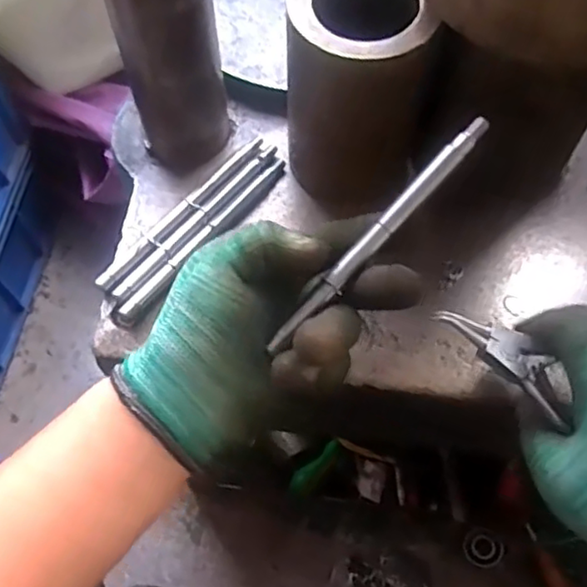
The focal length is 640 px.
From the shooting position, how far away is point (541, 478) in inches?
12.46

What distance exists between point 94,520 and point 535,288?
31.7cm

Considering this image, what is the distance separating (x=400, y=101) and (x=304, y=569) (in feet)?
1.935

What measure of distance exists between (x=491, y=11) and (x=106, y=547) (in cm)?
32.0

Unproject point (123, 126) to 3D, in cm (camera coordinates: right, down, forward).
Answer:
(-13.3, -12.9, 50.7)

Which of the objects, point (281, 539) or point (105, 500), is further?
point (281, 539)

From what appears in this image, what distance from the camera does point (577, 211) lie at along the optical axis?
0.470m

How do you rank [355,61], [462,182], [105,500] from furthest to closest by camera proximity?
[462,182] > [355,61] > [105,500]

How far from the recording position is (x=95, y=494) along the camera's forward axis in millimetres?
297

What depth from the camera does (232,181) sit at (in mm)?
469

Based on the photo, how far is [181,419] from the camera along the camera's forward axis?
305 mm

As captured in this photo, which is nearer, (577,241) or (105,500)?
(105,500)

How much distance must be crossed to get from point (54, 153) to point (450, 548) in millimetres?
726

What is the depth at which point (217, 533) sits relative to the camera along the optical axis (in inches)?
31.28

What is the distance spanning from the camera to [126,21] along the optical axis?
0.381 m

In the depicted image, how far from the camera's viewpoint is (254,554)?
0.769 m

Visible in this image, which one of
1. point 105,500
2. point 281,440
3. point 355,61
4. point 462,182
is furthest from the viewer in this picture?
point 281,440

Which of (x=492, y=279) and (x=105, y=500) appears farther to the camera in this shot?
(x=492, y=279)

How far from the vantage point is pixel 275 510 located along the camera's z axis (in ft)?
2.550

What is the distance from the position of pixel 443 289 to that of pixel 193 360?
0.206 metres

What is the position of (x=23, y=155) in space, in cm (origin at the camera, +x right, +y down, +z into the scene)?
(-35.7, -18.2, 85.6)

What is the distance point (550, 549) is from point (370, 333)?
507 mm

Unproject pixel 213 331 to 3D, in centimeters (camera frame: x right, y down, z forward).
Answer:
(-3.8, 1.9, 30.5)
